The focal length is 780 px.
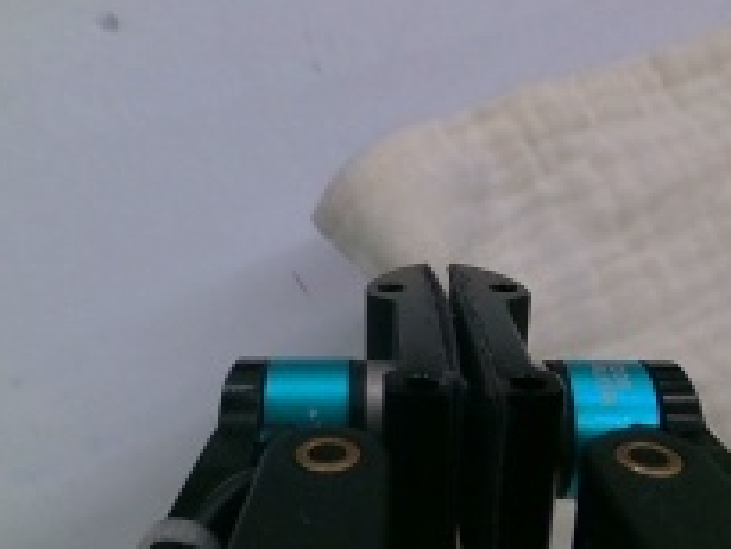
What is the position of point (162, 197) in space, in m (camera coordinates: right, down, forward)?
(-0.047, -0.017, 0.178)

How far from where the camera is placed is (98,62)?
204mm

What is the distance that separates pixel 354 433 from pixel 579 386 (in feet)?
0.082

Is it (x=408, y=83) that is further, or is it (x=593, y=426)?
(x=408, y=83)

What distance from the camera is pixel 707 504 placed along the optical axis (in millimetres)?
65

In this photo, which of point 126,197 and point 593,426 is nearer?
point 593,426

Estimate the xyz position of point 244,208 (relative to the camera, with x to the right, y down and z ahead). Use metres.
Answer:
(-0.028, -0.015, 0.178)

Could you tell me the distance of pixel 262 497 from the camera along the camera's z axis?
2.58 inches

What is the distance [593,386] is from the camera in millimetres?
82

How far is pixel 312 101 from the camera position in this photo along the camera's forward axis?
201 mm

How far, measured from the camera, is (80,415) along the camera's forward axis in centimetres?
14.4

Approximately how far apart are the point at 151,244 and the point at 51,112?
0.050m

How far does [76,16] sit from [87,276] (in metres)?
0.090

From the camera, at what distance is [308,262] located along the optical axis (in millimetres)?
170

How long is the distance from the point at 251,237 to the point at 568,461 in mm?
107

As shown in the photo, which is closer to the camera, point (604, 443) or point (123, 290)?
point (604, 443)

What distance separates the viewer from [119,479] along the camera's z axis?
0.451ft

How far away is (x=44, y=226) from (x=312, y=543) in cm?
13.2

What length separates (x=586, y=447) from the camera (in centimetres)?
7.4

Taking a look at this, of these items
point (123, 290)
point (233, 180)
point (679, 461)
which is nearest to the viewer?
point (679, 461)

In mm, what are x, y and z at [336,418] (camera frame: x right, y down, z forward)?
(-3, 16, 84)

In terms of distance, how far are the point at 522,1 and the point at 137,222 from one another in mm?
137

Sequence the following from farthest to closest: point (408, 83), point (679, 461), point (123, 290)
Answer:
point (408, 83) → point (123, 290) → point (679, 461)
